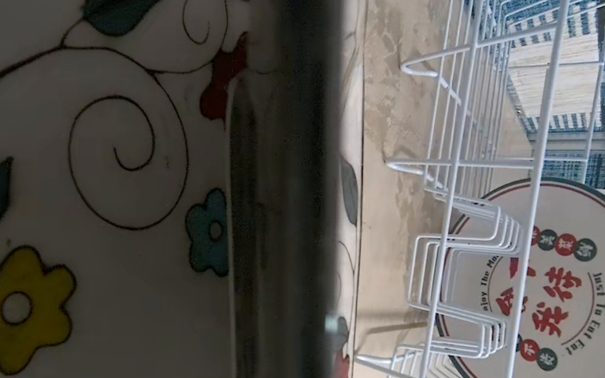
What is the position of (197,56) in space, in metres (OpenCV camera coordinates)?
(-0.040, -0.045, 0.157)

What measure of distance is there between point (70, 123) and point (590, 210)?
0.389 m

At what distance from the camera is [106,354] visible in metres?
0.128

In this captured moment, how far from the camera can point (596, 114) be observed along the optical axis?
2.577 feet

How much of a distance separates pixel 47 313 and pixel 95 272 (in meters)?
0.018

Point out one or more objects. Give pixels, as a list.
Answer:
- white wire dish rack (533, 74)

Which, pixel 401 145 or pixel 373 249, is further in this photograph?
pixel 401 145

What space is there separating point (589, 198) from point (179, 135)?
351 millimetres

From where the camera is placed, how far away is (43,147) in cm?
11.4

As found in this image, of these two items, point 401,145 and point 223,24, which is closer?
point 223,24

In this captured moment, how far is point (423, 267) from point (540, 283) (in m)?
0.101

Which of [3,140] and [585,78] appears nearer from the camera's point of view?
[3,140]

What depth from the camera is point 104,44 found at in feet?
0.424

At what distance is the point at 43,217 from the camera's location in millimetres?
114

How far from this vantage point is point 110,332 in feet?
0.425

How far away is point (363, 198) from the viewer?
318mm

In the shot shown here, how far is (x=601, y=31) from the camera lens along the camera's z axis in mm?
560

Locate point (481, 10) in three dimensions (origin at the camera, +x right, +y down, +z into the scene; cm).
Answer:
(18.5, -17.1, 46.8)
